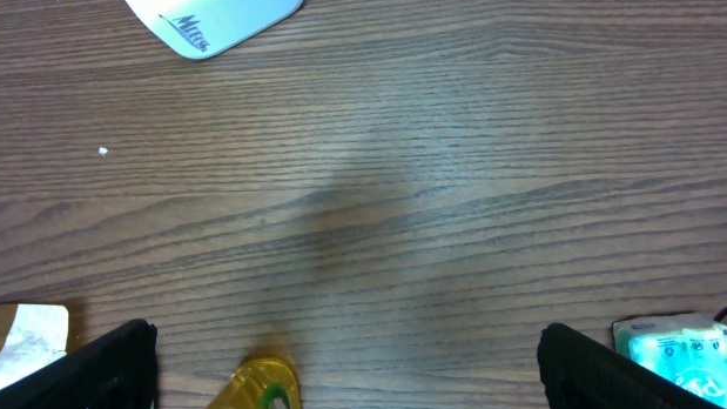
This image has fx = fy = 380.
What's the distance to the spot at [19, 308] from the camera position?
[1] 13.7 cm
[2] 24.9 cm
[2] 24.9 cm
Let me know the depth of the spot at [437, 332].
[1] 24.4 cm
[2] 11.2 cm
[1] 24.4 cm
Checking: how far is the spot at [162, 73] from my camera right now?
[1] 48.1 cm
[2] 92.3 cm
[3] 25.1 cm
[3] 25.1 cm
